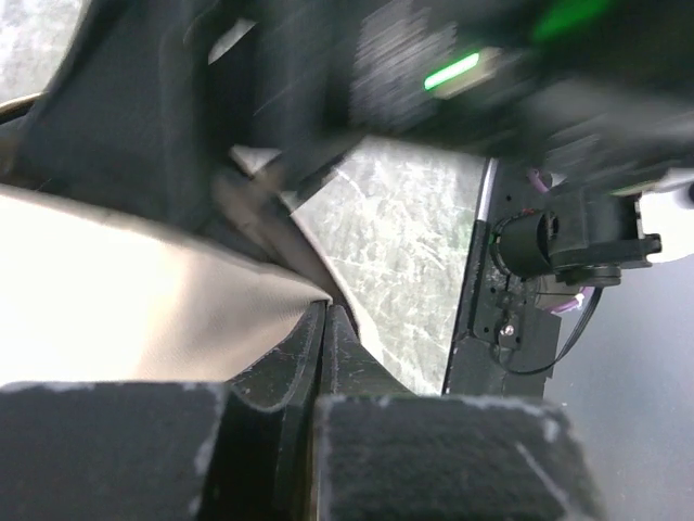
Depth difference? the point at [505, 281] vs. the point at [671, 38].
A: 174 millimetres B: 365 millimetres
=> B
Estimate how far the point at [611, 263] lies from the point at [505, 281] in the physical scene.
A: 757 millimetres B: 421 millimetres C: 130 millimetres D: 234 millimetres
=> C
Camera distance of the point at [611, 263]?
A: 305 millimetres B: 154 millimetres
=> A
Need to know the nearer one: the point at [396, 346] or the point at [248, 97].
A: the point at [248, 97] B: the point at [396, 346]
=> A
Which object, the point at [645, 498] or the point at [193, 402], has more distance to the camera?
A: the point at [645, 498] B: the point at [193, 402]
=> A
